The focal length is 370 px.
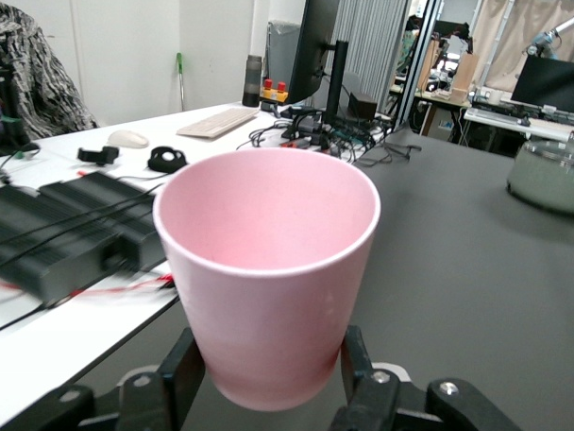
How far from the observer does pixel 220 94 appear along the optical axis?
261.6 centimetres

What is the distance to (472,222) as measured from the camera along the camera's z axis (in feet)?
2.760

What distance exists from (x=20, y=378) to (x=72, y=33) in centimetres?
211.1

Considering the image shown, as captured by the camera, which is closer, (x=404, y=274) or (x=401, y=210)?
(x=404, y=274)

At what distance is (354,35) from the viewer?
99.17 inches

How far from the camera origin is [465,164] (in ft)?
4.149

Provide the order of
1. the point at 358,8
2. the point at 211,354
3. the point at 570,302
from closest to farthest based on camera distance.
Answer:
the point at 211,354 → the point at 570,302 → the point at 358,8

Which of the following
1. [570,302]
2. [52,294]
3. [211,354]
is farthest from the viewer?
[570,302]

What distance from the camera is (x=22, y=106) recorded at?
1233 mm

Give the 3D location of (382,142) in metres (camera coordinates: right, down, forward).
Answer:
(0.361, -0.275, 1.372)

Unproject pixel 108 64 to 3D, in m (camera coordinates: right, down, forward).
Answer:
(-1.054, -0.887, 2.180)

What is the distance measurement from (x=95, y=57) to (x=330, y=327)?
2.456 metres

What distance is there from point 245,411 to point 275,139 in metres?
0.948

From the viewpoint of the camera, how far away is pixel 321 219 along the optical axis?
150 mm

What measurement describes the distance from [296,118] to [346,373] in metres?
1.189

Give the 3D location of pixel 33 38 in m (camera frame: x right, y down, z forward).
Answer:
(-0.871, -0.609, 1.281)

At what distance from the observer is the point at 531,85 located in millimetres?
2567

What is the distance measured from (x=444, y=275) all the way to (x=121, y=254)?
0.525 m

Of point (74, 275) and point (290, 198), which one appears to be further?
point (74, 275)

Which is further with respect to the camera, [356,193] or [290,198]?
[290,198]

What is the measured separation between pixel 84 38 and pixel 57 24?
6.05 inches

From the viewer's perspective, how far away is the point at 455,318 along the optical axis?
1.753 ft

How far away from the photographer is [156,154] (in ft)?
3.150
